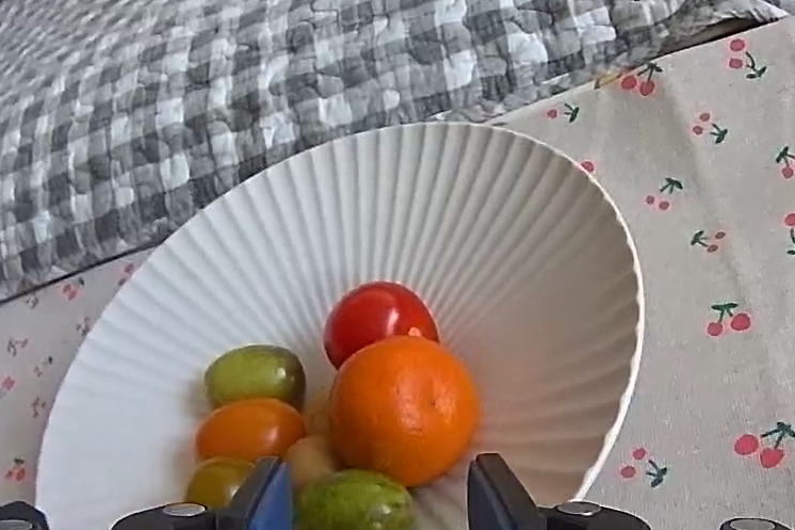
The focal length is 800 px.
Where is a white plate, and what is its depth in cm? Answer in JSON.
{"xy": [515, 246], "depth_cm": 25.5}
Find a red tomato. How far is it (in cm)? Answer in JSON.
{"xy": [373, 314], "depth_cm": 24.6}
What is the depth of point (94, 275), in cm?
40.6
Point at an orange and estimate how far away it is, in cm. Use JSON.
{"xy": [403, 405], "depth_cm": 20.7}
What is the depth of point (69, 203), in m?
0.411
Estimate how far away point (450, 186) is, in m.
0.282
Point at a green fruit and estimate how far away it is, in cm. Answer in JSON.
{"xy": [355, 522], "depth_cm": 19.2}
